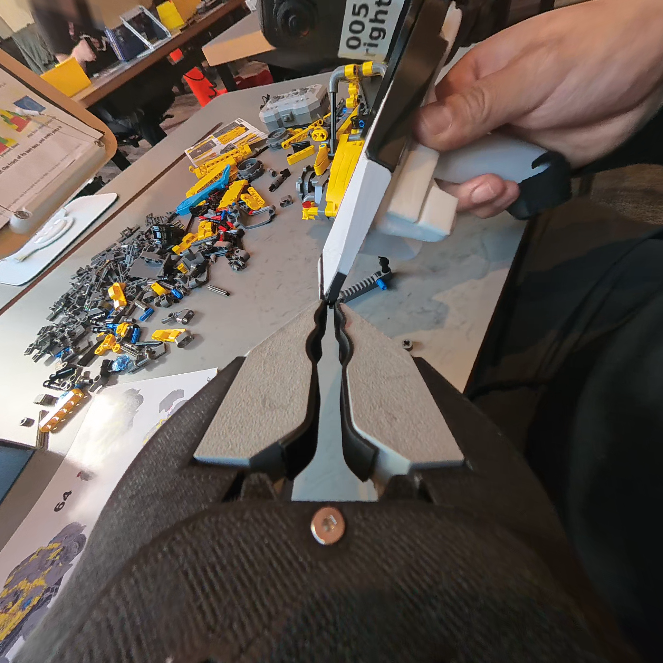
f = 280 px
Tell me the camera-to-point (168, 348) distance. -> 25.4 cm.
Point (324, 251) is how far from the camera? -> 14.3 cm.
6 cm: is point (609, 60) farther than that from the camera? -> Yes.
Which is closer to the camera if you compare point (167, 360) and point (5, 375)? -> Point (167, 360).
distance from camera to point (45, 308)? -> 36.6 cm.
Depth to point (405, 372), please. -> 8.9 cm.
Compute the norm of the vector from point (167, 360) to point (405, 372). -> 23.1 cm.
